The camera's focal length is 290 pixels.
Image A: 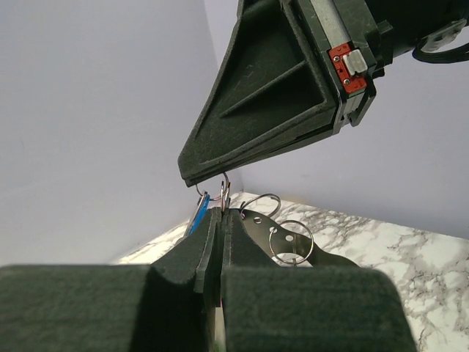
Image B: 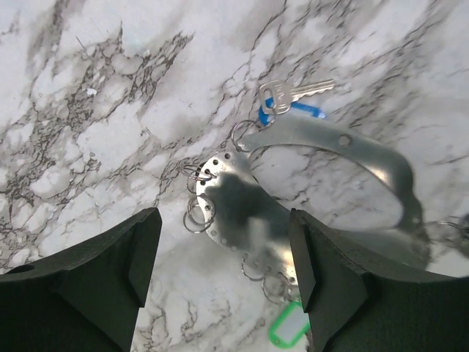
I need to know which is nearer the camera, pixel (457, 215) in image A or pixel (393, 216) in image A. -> Pixel (457, 215) in image A.
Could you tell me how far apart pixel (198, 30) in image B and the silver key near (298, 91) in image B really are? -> 3.4 inches.
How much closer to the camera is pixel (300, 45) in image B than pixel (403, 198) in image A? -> 16.3 inches.
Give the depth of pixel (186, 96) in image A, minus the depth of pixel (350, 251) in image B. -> 27.9 inches.
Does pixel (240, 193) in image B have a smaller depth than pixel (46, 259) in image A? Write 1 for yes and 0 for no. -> 1
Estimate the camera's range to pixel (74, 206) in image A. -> 25.2 inches.
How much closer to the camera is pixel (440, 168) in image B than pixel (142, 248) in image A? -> 21.5 inches.
